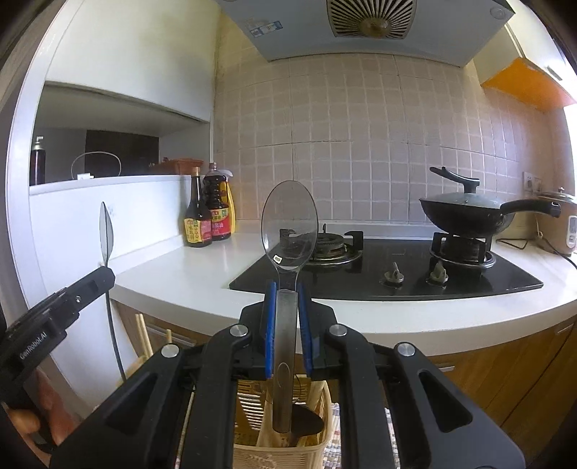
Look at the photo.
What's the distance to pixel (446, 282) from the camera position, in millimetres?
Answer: 354 millimetres
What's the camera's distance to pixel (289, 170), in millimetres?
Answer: 836 millimetres
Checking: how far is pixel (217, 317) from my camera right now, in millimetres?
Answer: 319 millimetres
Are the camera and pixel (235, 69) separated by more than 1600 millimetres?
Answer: no
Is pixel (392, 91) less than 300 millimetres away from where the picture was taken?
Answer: no
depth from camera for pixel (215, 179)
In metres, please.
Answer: 0.767 metres
